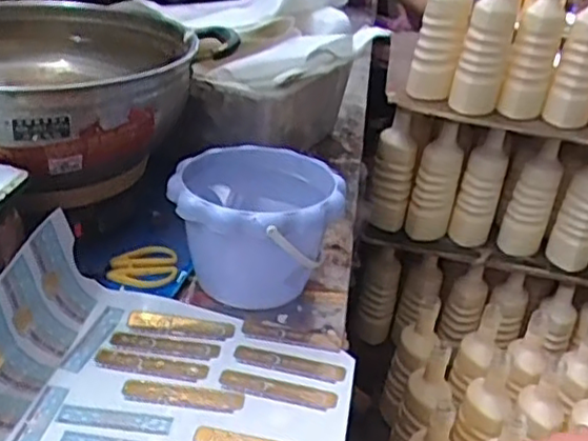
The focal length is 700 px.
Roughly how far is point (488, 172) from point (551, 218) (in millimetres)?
171

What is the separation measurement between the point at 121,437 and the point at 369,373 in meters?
1.158

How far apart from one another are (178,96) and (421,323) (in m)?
0.699

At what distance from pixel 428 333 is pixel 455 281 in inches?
8.59

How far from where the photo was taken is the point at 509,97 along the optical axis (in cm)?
126.5

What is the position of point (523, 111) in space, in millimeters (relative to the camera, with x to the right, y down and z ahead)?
(423, -202, 1326)

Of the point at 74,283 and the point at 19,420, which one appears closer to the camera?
the point at 19,420

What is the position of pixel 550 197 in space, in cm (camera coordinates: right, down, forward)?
(48.2, -4.4, 135.4)

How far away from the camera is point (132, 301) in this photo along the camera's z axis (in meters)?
0.623

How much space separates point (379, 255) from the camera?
1.417 meters

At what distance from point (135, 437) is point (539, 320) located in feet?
2.868

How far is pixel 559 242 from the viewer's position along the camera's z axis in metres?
1.339

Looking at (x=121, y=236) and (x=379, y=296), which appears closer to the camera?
(x=121, y=236)

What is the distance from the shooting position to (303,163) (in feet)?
2.215

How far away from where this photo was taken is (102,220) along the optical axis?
68.8 cm

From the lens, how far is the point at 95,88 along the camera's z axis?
558 millimetres

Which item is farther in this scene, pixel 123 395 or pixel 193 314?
pixel 193 314

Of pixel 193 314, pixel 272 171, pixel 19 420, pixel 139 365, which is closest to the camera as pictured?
pixel 19 420

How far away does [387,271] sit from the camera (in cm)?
144.7

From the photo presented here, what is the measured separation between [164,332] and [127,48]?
35.5cm

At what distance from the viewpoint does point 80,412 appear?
509 mm

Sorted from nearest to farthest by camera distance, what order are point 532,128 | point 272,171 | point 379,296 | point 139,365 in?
point 139,365 → point 272,171 → point 532,128 → point 379,296

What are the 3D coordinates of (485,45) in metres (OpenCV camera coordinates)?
(0.298, -0.273, 1.116)
